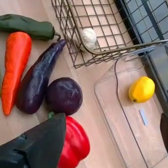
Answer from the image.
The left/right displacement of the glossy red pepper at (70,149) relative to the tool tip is 5.4 cm to the left.
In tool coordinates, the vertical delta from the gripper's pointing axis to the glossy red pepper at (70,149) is 11.5 cm down.
